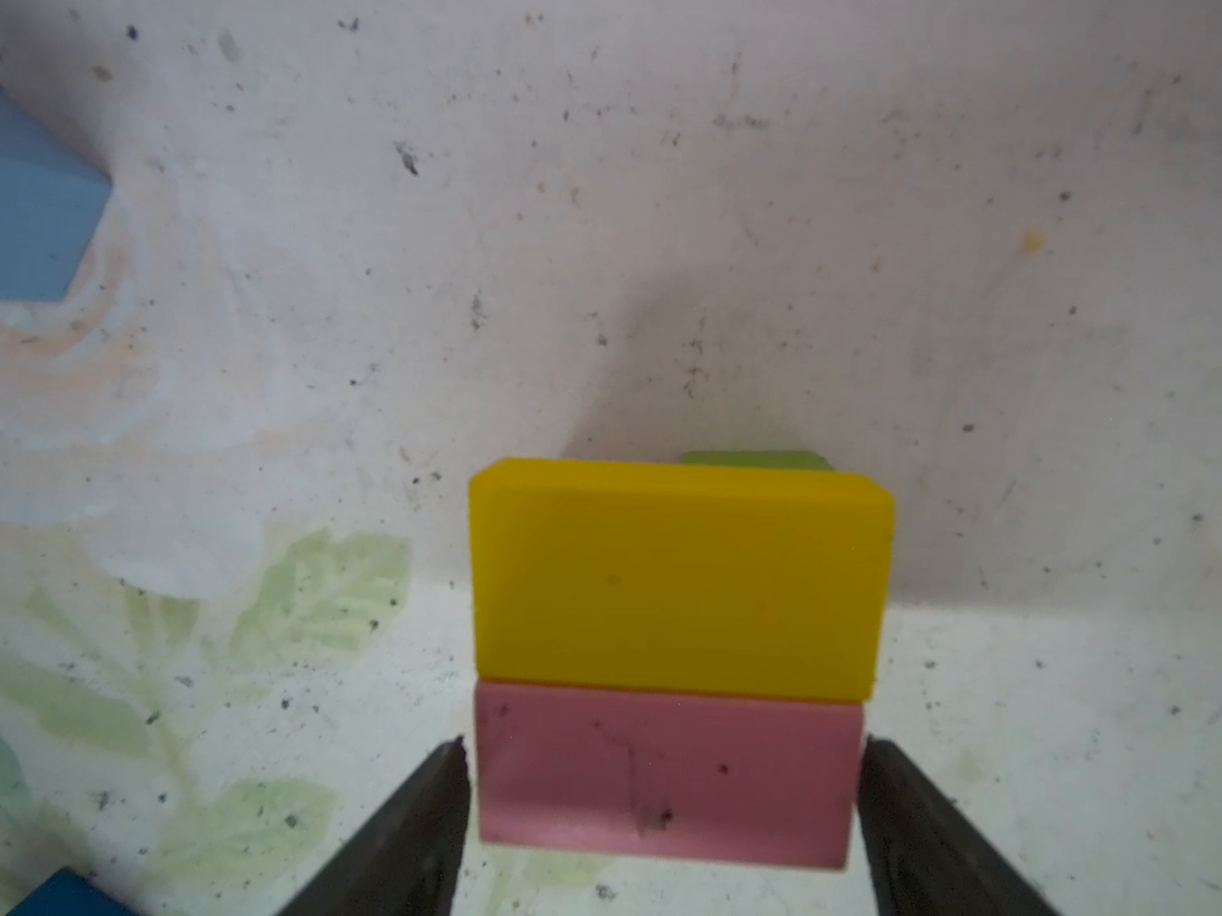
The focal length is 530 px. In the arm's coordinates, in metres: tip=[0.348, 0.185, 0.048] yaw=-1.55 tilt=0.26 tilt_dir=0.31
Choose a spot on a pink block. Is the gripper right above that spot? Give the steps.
Pink block: at (607, 771)
Going straight down, the gripper lands at: (658, 772)
Error right in the picture ≈ -0.008 m
Error up in the picture ≈ 0.008 m
Picture right, in the arm's axes = (cos(yaw), sin(yaw)) = (cos(-1.55), sin(-1.55)) = (0.021, -1.000)
Picture up, in the arm's axes = (-sin(yaw), cos(yaw)) = (1.000, 0.021)
Move = error right · picture right + error up · picture up = -0.008 · (0.021, -1.000) + 0.008 · (1.000, 0.021) = (0.008, 0.008) m
Target = tip + move = (0.348, 0.185) + (0.008, 0.008) = (0.356, 0.193) m
Length of the move = √(0.008² + 0.008²) = 0.011 m
Lined up (within 0.02 m)? 0.011 < 0.02, so yes
